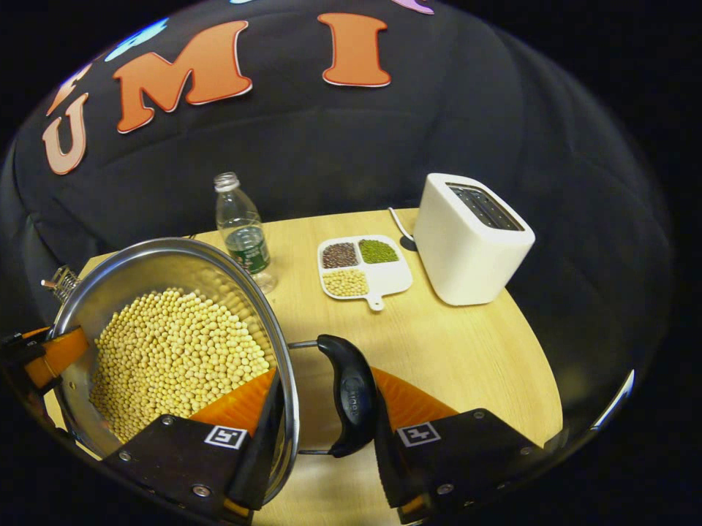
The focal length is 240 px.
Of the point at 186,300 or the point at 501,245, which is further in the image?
the point at 501,245

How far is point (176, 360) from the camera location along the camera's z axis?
0.439 feet

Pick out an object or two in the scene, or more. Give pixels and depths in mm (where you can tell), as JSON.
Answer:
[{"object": "wooden table", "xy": [471, 358], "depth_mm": 268}, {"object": "pot", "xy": [164, 252], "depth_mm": 154}, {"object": "white toaster", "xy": [471, 241]}, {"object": "water bottle", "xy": [240, 234]}]

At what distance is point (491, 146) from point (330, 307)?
27.93 inches

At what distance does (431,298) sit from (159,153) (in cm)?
67.2

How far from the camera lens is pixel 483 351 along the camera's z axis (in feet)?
0.901

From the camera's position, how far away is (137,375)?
0.113 meters

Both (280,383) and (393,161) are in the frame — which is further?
(393,161)

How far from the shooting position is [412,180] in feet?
1.956

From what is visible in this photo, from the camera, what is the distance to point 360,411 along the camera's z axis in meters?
0.088

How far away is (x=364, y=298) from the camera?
331mm

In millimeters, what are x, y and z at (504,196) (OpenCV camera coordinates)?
(527, -250, 631)

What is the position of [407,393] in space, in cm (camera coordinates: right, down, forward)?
(3.2, 7.5, 10.0)

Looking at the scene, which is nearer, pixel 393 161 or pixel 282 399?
pixel 282 399

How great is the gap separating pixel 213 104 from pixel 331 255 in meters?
0.455

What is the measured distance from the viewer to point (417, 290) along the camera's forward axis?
34.5cm

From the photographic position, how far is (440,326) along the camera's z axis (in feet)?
0.987

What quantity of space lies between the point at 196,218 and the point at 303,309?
0.455 meters
